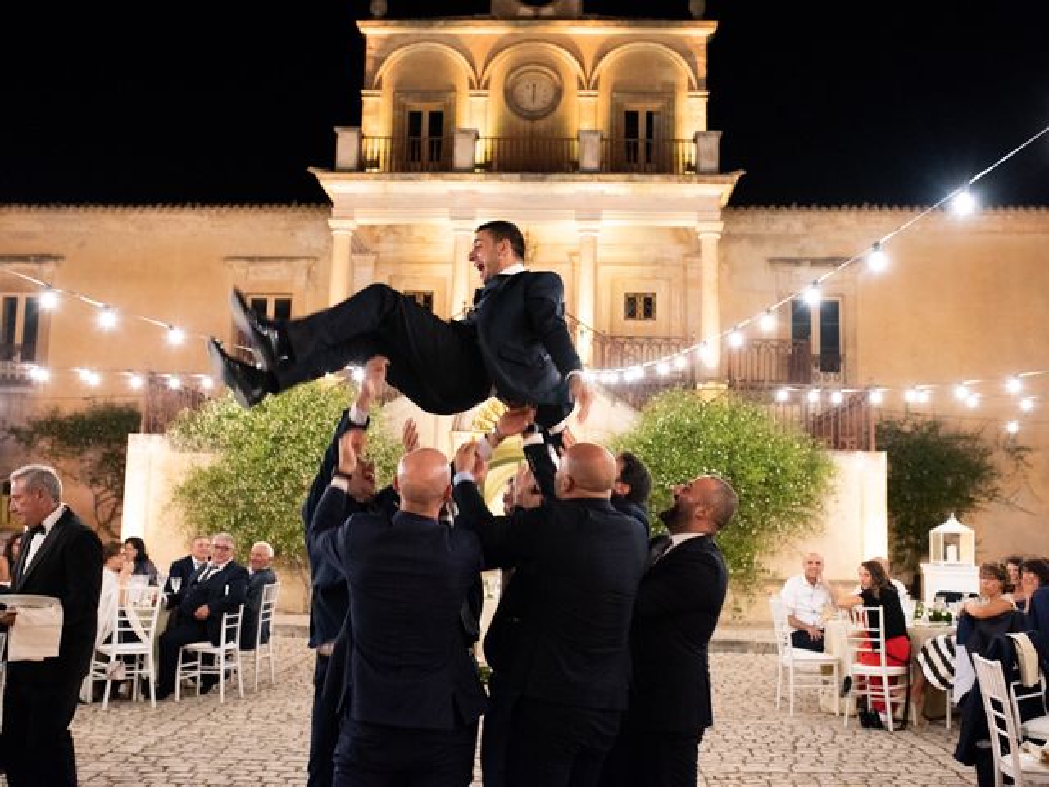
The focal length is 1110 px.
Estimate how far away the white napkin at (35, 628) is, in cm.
493.4
